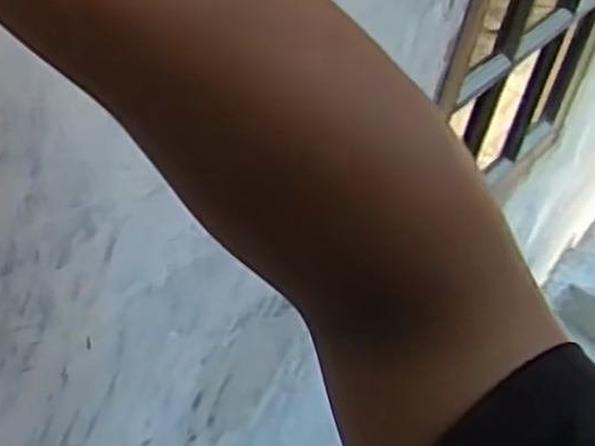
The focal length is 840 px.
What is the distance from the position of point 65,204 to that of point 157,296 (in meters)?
0.133

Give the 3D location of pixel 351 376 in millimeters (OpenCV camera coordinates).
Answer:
(16, 49, 273)

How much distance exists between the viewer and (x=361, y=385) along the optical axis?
0.271 m

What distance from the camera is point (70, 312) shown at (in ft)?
1.402

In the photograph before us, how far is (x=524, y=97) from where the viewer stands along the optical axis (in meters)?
1.192

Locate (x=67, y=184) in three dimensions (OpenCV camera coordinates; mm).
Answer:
(-104, -17, 373)

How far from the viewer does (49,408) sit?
45.4cm

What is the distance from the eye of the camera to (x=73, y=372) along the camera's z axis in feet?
1.510

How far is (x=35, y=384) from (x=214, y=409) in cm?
27.1

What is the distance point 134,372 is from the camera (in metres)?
0.520

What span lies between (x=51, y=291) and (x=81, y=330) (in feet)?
0.160

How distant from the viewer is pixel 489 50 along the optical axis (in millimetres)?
947

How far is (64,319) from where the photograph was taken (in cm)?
42.5

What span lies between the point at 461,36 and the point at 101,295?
0.450 m

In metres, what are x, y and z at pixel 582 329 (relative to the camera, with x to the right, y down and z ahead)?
(0.488, 0.184, 1.522)

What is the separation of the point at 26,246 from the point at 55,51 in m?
0.187

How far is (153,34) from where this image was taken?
0.648 ft
